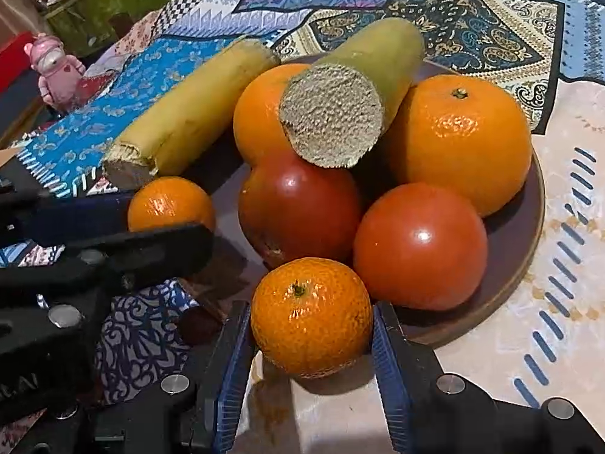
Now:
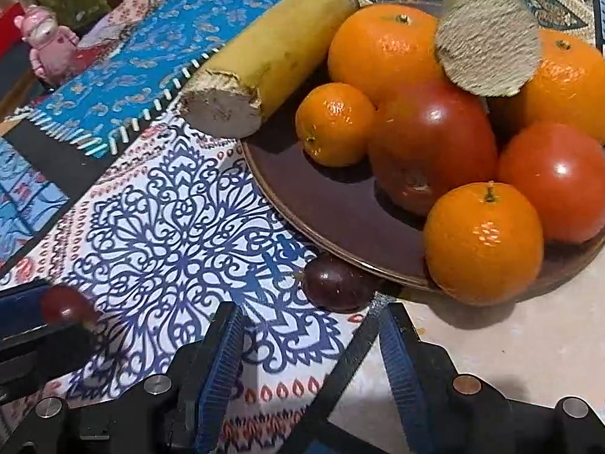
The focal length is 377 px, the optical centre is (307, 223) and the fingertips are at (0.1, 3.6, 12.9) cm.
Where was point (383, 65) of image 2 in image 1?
[264, 131]
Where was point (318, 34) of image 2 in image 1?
[226, 96]
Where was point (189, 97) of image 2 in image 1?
[105, 164]
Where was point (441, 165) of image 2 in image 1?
[288, 235]
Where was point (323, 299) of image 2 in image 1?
[198, 342]
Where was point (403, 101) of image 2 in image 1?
[260, 172]
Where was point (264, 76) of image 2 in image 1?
[163, 145]
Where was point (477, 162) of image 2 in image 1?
[330, 229]
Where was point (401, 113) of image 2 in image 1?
[254, 185]
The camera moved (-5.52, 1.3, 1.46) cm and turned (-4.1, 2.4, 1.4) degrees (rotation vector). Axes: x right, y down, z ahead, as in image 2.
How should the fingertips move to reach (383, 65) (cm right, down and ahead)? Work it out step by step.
Same point in image 1: (264, 131)
Lens distortion: large, but it has little effect on this depth
With the camera's turn undone = (264, 131) rotated by (4.1, -2.4, -1.4) degrees = (244, 103)
Disparity in x = 244 - 383 = -139 px
Pixels from centre = 244 - 307 = -63 px
Depth = (focal length × move right - pixels from centre × move ahead) / disparity = (377 × (-5.52) - (-63) × 1.46) / (-139) = (-2081.04 - (-91.98)) / (-139) = -1989.06 / (-139) = 14.3 cm
Right of the camera ≈ 3.1 cm
Down from the camera ≈ -6.5 cm
Offset = (right, down, depth) - fingertips = (3.1, -6.5, 14.3) - (0.1, 3.6, 12.9) = (3.0, -10.1, 1.4) cm
Between the fingers? no
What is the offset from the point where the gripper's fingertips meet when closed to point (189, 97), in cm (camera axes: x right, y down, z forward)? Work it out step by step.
Same point in image 1: (105, 164)
Lens distortion: too large to triangulate
Depth ≈ 13.6 cm
Right of the camera ≈ -4.6 cm
Down from the camera ≈ -4.9 cm
Offset = (right, down, depth) - fingertips = (-4.6, -4.9, 13.6) - (0.1, 3.6, 12.9) = (-4.7, -8.5, 0.7) cm
Between the fingers? no
